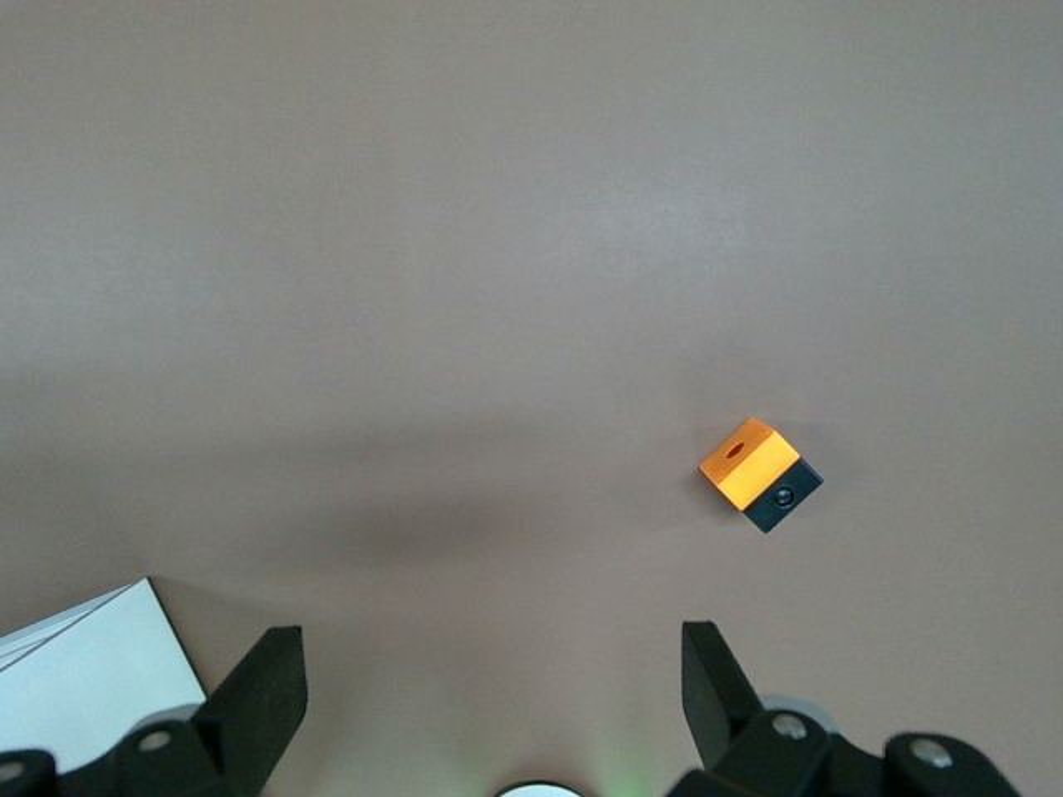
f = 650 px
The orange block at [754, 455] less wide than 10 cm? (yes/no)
yes
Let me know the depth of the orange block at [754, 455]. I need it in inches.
It's roughly 22 in from the lens.
